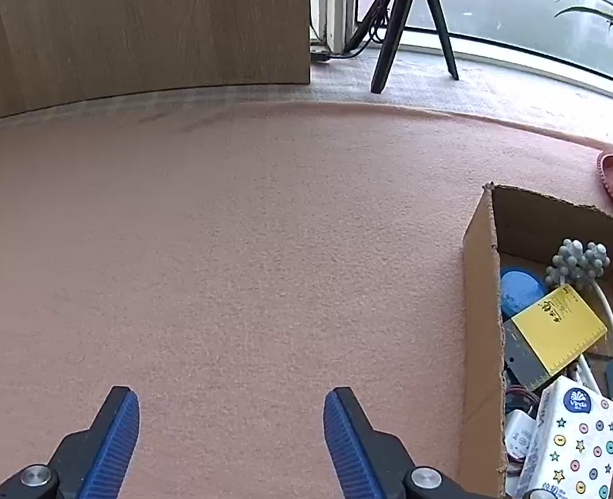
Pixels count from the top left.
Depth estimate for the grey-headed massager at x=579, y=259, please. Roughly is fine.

Approximately 262 millimetres

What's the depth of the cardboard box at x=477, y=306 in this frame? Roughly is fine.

Approximately 258 millimetres

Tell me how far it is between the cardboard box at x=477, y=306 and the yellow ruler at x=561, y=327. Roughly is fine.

Approximately 69 millimetres

